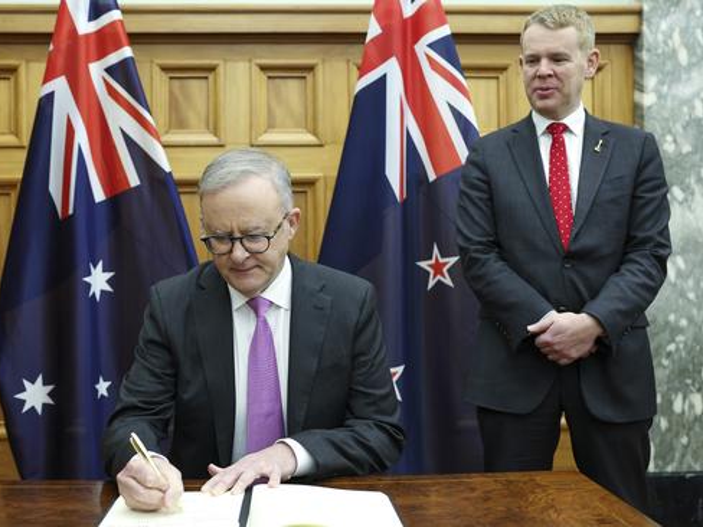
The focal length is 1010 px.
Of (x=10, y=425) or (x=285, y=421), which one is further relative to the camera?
(x=10, y=425)

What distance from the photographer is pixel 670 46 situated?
3.76 m

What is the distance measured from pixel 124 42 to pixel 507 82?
145 cm

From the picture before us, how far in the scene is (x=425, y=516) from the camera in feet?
4.79

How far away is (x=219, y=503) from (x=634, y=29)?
285 centimetres

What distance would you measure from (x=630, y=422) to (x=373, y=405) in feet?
2.91

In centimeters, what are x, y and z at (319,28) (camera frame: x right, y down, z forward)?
(-12, -85, 366)

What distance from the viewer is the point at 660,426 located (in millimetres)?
3766

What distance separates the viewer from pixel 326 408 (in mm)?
1969

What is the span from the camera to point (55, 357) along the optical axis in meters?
3.10

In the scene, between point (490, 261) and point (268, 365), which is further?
point (490, 261)

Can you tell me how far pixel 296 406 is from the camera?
76.2 inches

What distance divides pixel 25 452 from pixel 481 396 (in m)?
1.43

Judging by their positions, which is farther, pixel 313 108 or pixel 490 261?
pixel 313 108

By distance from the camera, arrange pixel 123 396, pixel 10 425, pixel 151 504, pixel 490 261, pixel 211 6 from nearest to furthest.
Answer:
pixel 151 504, pixel 123 396, pixel 490 261, pixel 10 425, pixel 211 6

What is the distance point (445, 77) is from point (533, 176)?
2.35 feet

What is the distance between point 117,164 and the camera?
3114mm

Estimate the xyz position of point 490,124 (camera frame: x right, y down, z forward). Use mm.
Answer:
(517, -518, 3804)

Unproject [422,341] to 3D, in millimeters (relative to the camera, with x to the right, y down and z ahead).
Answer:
(225, 248, 3214)

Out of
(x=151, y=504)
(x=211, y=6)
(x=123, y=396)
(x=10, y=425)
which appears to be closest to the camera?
(x=151, y=504)

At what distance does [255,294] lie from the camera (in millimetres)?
1992

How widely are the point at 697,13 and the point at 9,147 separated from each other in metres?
2.55

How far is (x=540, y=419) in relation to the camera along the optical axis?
257 cm
